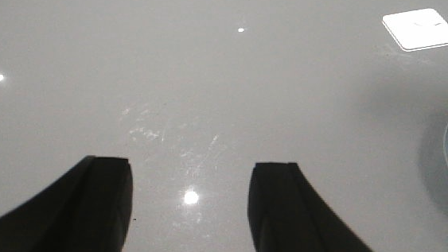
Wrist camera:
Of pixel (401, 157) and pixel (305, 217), pixel (305, 217) is higher.
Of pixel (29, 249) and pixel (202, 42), pixel (202, 42) is lower.
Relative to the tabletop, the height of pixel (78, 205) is 0.258 m.
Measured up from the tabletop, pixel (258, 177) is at 0.246 m.
